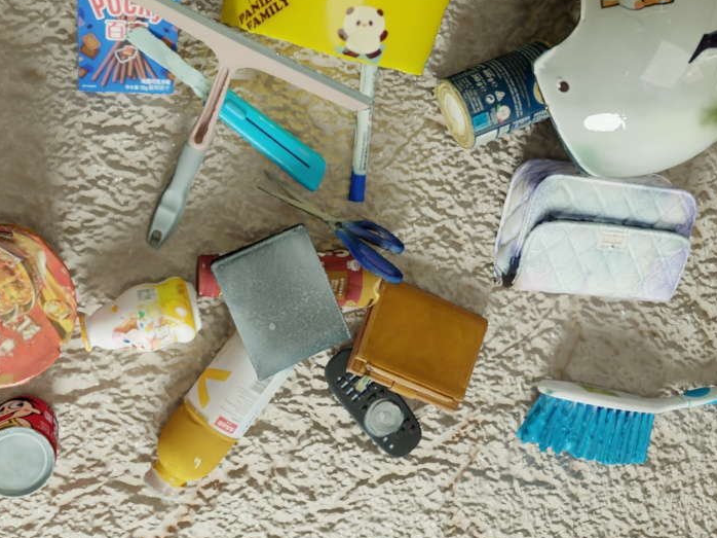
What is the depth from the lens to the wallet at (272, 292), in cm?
87.0
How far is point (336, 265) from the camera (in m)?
0.882
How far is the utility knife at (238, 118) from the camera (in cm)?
86.3
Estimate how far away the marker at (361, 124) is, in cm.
92.5
